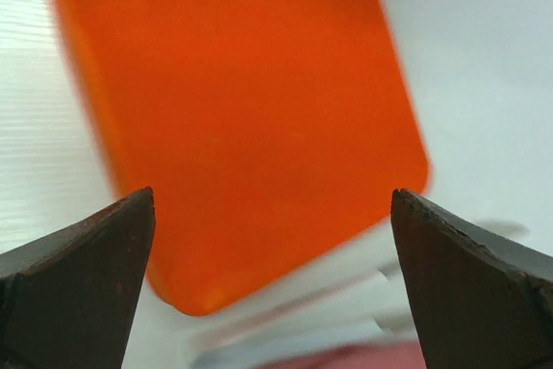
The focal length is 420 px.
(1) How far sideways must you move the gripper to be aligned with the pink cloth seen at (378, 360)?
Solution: About 73 millimeters right, I think.
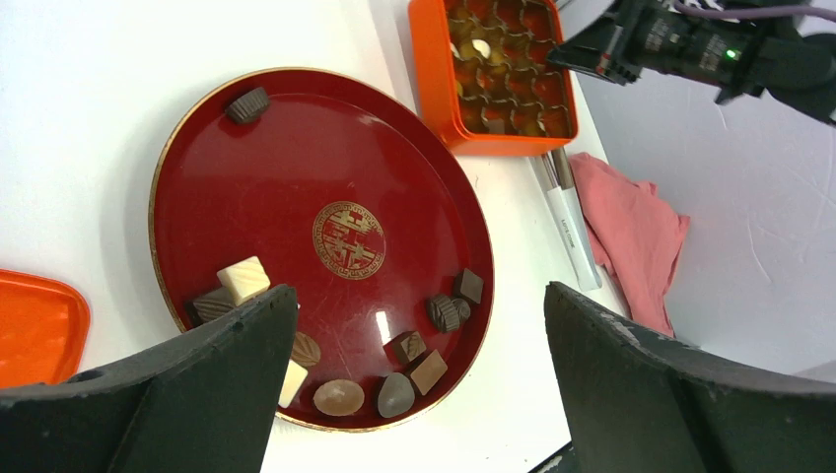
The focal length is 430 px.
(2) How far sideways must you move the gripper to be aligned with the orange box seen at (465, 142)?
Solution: About 47 millimeters right, I think.
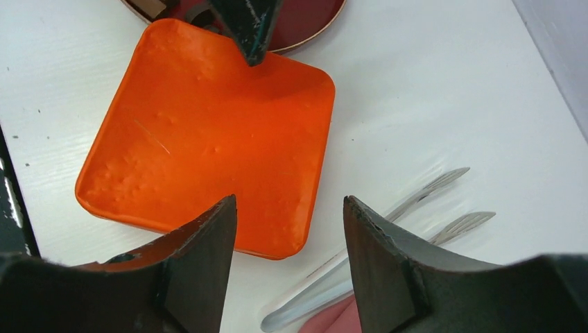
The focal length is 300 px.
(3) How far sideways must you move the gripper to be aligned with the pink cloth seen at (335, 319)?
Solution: About 45 millimeters right, I think.
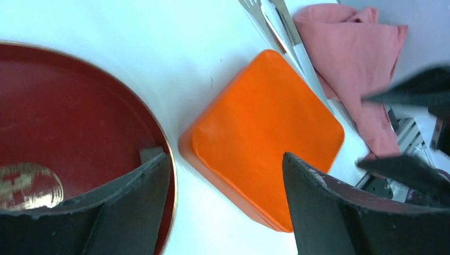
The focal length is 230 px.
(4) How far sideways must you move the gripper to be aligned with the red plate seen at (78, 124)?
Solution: About 163 millimeters left, I think.
